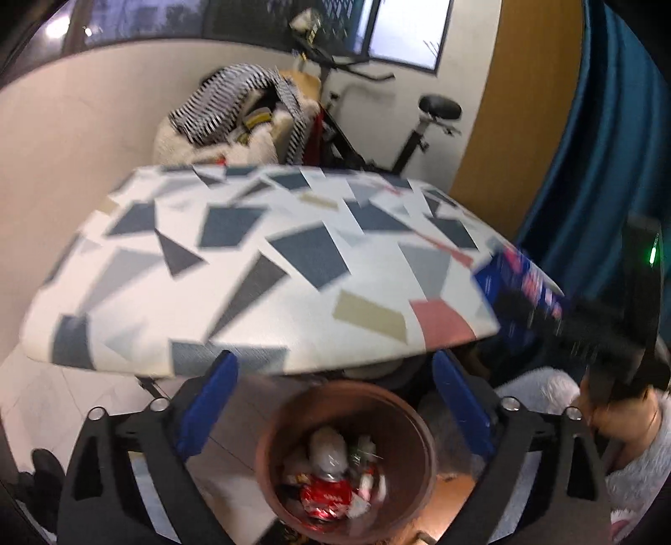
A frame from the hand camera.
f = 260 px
Need to know the nearer one: the point at [477, 299] or the point at [266, 478]. Format: JSON
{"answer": "point at [266, 478]"}

the point at [120, 291] further from lens than the point at [175, 175]
Format: JSON
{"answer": false}

Can you tell me whether the point at [370, 232] or the point at [120, 339] is closer to the camera? Format: JSON
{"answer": "point at [120, 339]"}

What distance is the point at [352, 340] from the camera at in inches? Format: JSON
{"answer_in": 10.2}

How far do you reckon the point at [120, 291] is from the point at [352, 340] in inches? Format: JSON
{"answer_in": 11.2}

Could you tell me how far apart the point at [370, 232] and the point at [477, 299] really are in inches? Format: JSON
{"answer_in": 8.3}

Compute the norm of the vector from the point at [120, 339] to the point at [175, 175]. Answer in inches. Format: JSON
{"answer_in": 19.5}

